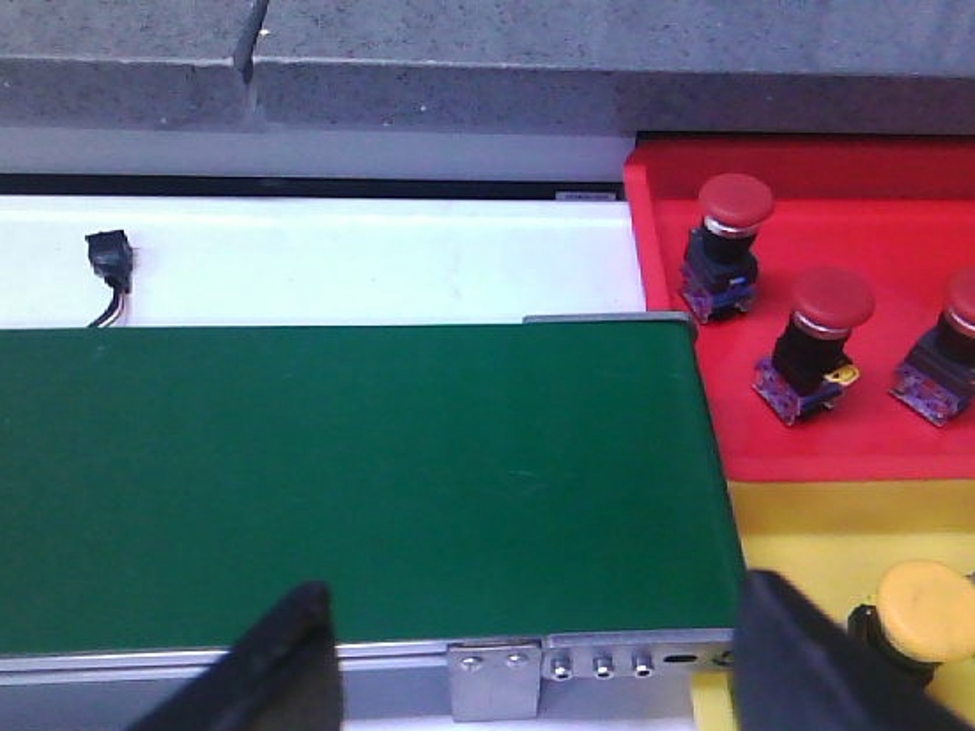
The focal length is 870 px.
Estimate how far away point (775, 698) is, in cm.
10.0
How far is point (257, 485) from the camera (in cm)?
33.4
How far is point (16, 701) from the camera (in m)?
0.309
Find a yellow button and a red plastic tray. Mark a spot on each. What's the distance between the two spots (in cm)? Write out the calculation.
Yellow button: at (935, 618), depth ≈ 29.8 cm
Red plastic tray: at (896, 211), depth ≈ 55.4 cm
Difference across the image ≈ 21.6 cm
Depth difference = 55.4 - 29.8 = 25.6 cm
Total distance = sqrt(difference across the image^2 + depth difference^2) = sqrt(21.6^2 + 25.6^2) = 33.5 cm
